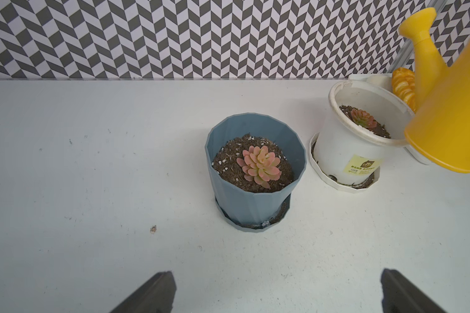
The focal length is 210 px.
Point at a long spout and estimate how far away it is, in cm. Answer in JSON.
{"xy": [431, 67], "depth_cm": 27.7}
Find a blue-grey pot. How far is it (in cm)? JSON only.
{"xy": [247, 207], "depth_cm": 29.7}
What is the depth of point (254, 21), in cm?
54.6
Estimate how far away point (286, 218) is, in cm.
37.9
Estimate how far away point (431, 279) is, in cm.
35.6
